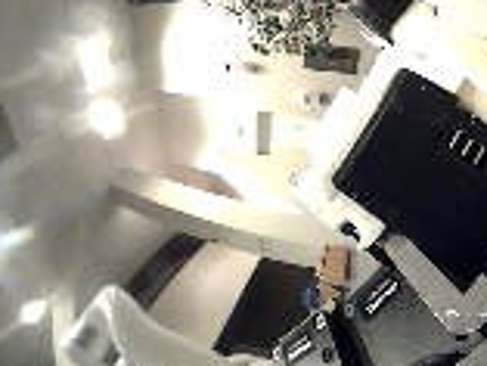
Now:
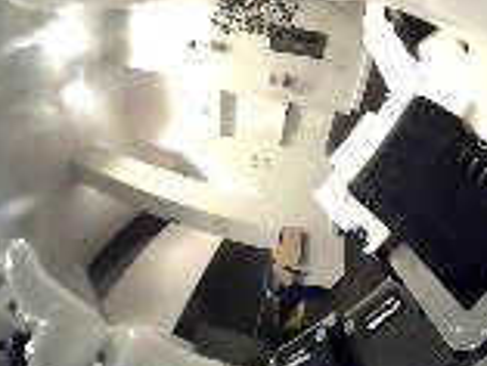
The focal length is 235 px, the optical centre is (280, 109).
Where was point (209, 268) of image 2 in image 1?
[248, 288]
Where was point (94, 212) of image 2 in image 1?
[131, 234]
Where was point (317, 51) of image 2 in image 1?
[351, 66]
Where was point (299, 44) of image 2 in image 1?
[333, 61]
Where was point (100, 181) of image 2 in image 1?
[137, 203]
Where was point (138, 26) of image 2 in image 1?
[170, 51]
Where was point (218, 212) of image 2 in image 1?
[255, 230]
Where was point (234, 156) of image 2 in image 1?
[271, 175]
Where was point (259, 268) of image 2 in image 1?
[302, 287]
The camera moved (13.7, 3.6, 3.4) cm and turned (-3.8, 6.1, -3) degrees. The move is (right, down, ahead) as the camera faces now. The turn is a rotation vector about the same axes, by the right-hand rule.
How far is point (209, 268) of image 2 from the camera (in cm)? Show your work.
In image 1: (248, 288)
Lens distortion: too large to triangulate
Depth by eye ≈ 306.2 cm
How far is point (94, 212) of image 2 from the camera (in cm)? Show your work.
In image 1: (131, 234)
Lens distortion: too large to triangulate
Depth by eye ≈ 281.8 cm
